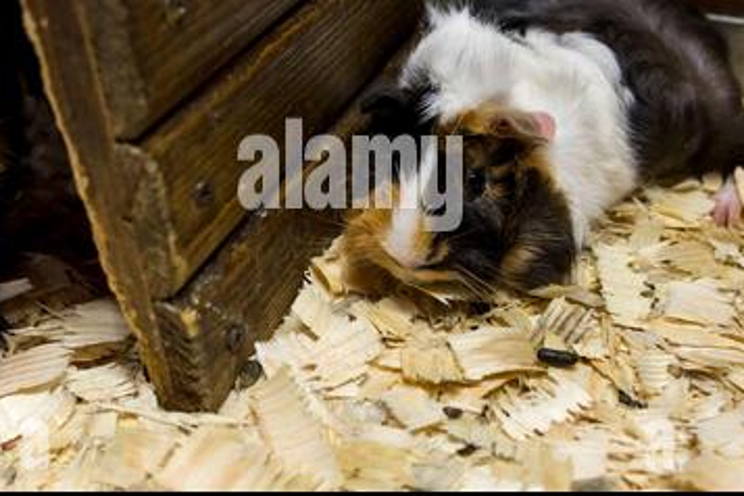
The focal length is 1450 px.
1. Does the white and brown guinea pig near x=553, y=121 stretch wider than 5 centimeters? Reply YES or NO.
YES
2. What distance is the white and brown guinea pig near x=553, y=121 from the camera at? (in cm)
68.6 centimeters
